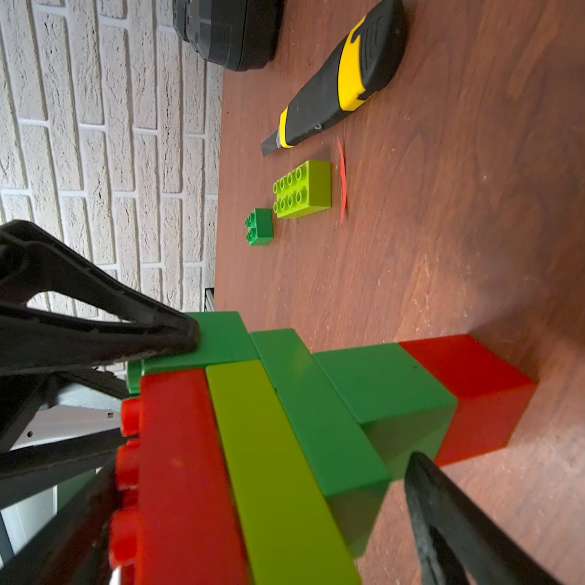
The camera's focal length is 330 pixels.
Q1. How far does the green square brick near (x=400, y=405) sit to either side of the jaws (cm)? Roughly is fine.
A1. 4 cm to the right

Q2. For the next grasp on the red studded plastic brick near (x=492, y=388), shift left or shift right?
A2. Right

Q3. What left-right and up-down translation of the end effector aligns it with the black-and-yellow utility knife, leaving depth alone (cm)? Roughly is fine.
A3. 5 cm to the right, 11 cm up

Q4. tell me up or down in the wrist image to point at the green square brick near (x=400, y=405)
A4. Up

Q5. To aim straight at the red studded plastic brick near (x=492, y=388), how far up or down in the gripper's frame should the gripper travel (cm)? Roughly is fine.
A5. 1 cm up

Q6. How far is it from the fingertips to the oblong lime green brick near (x=297, y=551) (cm)? Roughly is fine.
A6. 4 cm

